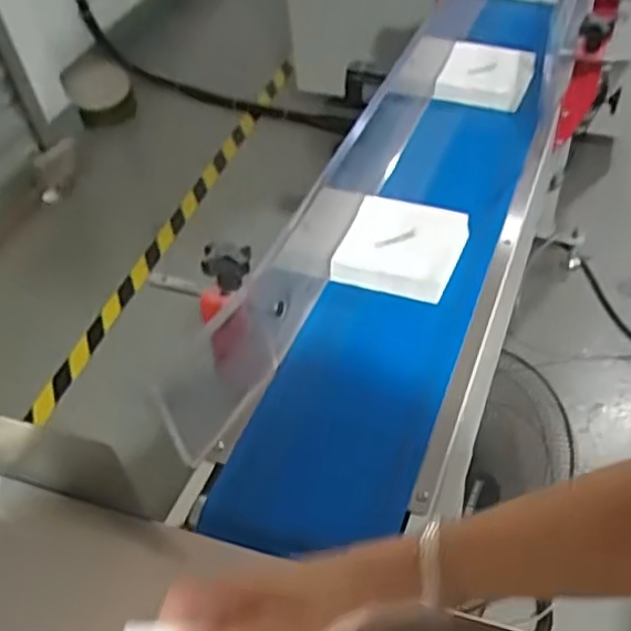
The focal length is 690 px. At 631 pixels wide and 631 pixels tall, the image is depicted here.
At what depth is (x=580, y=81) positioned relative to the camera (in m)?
0.981

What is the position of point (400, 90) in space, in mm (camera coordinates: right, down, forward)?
(122, -303, 1003)

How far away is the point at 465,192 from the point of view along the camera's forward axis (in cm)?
107.3

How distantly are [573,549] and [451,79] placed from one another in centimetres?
76.5

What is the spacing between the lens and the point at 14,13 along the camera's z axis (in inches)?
89.90

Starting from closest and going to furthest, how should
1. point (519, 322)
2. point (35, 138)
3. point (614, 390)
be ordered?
point (614, 390) < point (519, 322) < point (35, 138)

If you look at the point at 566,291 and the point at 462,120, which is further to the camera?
the point at 566,291

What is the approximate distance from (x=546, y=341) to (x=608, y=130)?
89.1 centimetres

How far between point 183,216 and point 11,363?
0.756 metres

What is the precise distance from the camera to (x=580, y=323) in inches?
70.90

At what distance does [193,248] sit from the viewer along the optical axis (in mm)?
2277

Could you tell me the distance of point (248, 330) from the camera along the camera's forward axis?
62.3 centimetres

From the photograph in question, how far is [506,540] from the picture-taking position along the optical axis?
38.0cm

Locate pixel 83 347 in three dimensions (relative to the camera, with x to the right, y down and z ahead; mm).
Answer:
(-611, 97, 1973)

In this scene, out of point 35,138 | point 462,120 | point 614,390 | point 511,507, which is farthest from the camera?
point 35,138

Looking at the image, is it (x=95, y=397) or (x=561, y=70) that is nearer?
(x=561, y=70)

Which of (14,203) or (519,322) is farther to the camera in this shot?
(14,203)

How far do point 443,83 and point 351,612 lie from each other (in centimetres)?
77.2

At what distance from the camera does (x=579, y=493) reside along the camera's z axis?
37.3 centimetres

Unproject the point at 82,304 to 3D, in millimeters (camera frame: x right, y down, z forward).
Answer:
(-779, -19, 2530)

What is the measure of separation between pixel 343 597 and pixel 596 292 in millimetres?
1758

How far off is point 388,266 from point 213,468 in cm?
27.0

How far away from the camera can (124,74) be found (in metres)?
2.791
